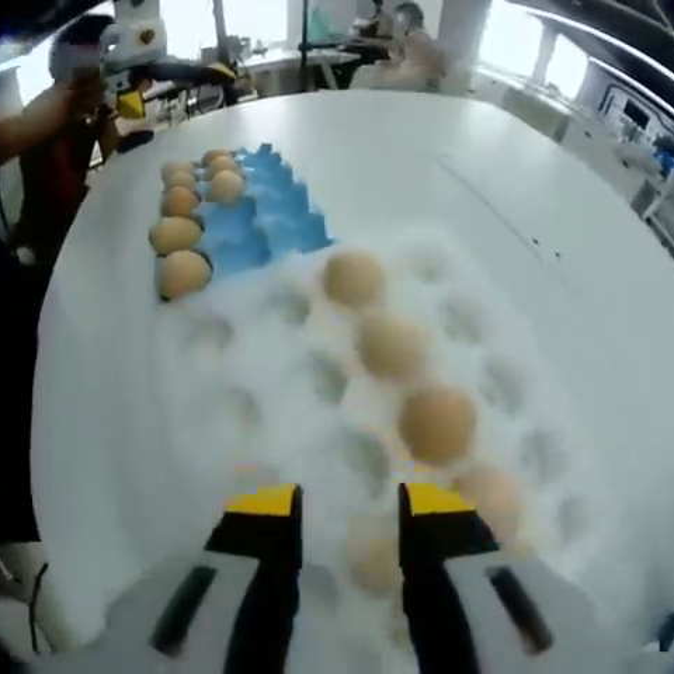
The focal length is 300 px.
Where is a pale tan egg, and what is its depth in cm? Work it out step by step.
Position in the image: (354, 274)
Edge pixels: (323, 279), (384, 279)
Size in the image = 384 - 323 = 61 px
True size ≈ 3.8 cm
Depth = focal length · true size / size in the image = 300 · 3.8 / 61 = 18.7 cm
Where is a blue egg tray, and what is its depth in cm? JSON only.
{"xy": [273, 223], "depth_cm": 21.5}
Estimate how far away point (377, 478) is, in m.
0.134
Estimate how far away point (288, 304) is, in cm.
17.9
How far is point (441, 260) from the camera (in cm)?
21.0
